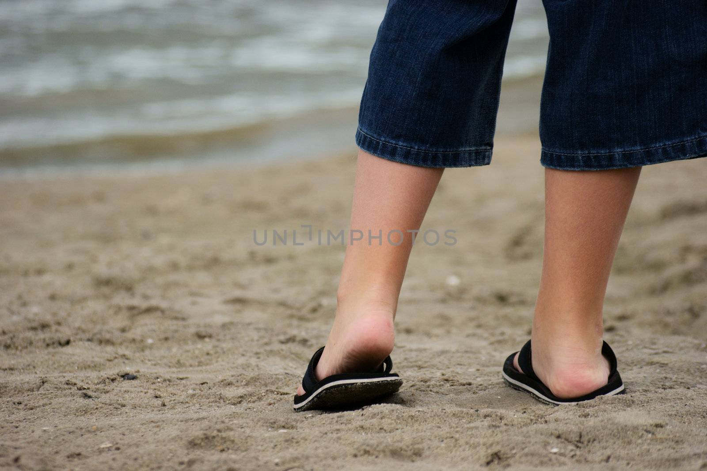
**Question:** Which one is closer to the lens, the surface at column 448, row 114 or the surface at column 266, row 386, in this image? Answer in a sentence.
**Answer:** That would be the surface at column 448, row 114.

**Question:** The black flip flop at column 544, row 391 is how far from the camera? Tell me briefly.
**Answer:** About 36.0 inches.

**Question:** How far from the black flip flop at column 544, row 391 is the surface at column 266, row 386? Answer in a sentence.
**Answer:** My estimate is 11.1 inches.

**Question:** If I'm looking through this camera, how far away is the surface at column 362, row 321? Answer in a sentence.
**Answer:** The depth is 33.8 inches.

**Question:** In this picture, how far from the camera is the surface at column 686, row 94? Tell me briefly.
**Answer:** About 32.2 inches.

